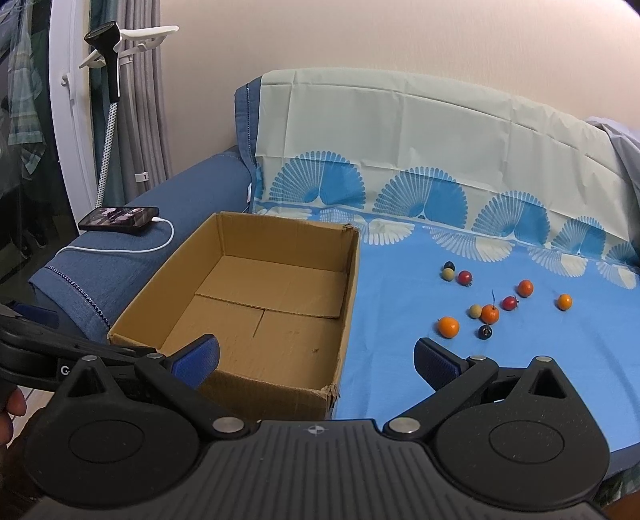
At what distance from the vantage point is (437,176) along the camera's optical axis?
747 millimetres

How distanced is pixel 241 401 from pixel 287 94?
76.9 cm

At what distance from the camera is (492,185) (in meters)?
0.723

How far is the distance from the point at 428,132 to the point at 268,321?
2.068 feet

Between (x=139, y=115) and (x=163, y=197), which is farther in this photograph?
(x=139, y=115)

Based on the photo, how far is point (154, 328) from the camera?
390 millimetres

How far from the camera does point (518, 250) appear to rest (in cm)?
71.8

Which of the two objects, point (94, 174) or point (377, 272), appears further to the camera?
point (94, 174)

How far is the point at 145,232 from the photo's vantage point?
449 millimetres

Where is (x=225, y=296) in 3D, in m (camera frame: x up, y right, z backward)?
(-0.051, -0.163, -0.516)

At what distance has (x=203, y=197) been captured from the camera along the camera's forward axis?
2.011 ft

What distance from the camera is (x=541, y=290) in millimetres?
580

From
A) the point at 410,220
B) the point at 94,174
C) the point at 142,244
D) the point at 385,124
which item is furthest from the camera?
the point at 94,174

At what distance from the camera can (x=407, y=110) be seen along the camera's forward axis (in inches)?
27.37

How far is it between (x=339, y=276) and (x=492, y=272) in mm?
391

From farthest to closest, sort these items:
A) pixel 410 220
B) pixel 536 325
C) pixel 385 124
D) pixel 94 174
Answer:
pixel 94 174, pixel 410 220, pixel 385 124, pixel 536 325

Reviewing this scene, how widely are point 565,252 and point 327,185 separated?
2.603 feet

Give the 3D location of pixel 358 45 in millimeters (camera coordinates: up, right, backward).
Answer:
(681, 125, -728)

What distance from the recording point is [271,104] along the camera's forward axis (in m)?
0.754

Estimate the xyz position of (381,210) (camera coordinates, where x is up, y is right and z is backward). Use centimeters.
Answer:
(16.2, 17.8, -81.4)

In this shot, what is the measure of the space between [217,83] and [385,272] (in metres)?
0.876

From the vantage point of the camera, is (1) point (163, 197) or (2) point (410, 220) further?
(2) point (410, 220)

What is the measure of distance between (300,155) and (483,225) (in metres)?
0.563
